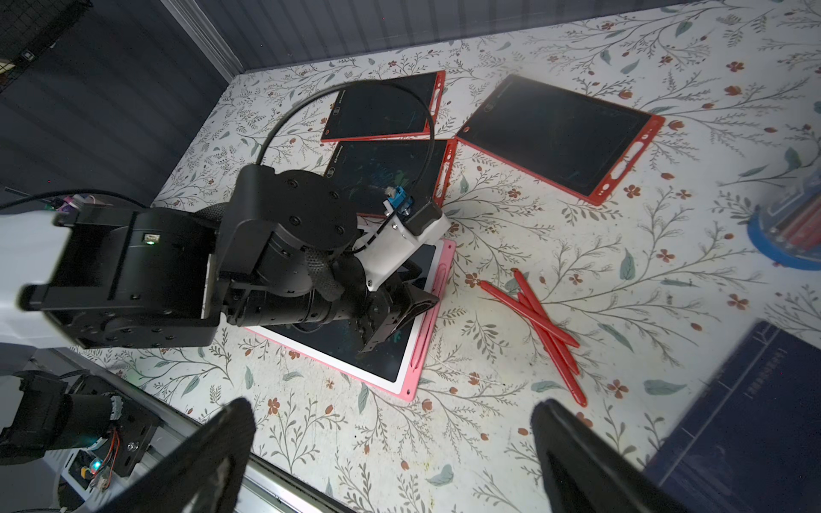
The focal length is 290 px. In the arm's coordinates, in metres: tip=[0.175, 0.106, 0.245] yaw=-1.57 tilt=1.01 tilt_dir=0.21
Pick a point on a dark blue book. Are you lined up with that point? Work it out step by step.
Dark blue book: pixel (739, 456)
Spot straight below the gripper: (470, 423)
Gap right in the picture ≈ 0.198 m
Gap up in the picture ≈ -0.018 m
Picture right, in the arm's axes = (cos(yaw), sin(yaw)) = (cos(-1.57), sin(-1.57)) = (0.001, -1.000)
Picture up, in the arm's axes = (-sin(yaw), cos(yaw)) = (1.000, 0.001)
Move = gap right × picture right + gap up × picture up = 0.198 × (0.001, -1.000) + (-0.018) × (1.000, 0.001) = (-0.018, -0.198) m
New position = tip + move = (0.175, 0.106) + (-0.018, -0.198) = (0.157, -0.092) m
Distance to move = √((-0.018)² + (-0.198)²) = 0.199 m
Lined up (within 0.02 m)? 0.199 ≥ 0.02, so no
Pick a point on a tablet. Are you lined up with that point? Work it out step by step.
Tablet: pixel (565, 136)
Spot straight below the gripper: (470, 423)
Gap right in the picture ≈ 0.162 m
Gap up in the picture ≈ 0.319 m
Picture right, in the arm's axes = (cos(yaw), sin(yaw)) = (cos(-1.57), sin(-1.57)) = (0.001, -1.000)
Picture up, in the arm's axes = (-sin(yaw), cos(yaw)) = (1.000, 0.001)
Move = gap right × picture right + gap up × picture up = 0.162 × (0.001, -1.000) + 0.319 × (1.000, 0.001) = (0.319, -0.162) m
New position = tip + move = (0.175, 0.106) + (0.319, -0.162) = (0.494, -0.056) m
Distance to move = √(0.319² + (-0.162)²) = 0.358 m
Lined up (within 0.02 m)? 0.358 ≥ 0.02, so no
